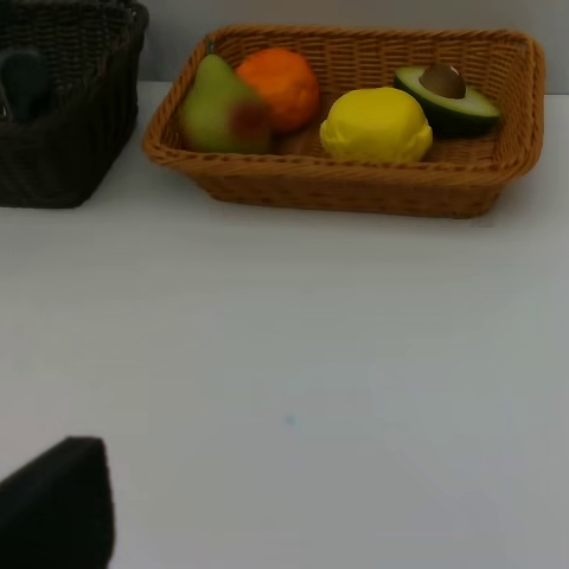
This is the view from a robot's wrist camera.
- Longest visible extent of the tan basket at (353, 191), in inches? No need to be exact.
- Roughly 12 inches at its longest.
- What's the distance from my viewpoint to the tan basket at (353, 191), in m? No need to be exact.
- It's about 0.53 meters away.
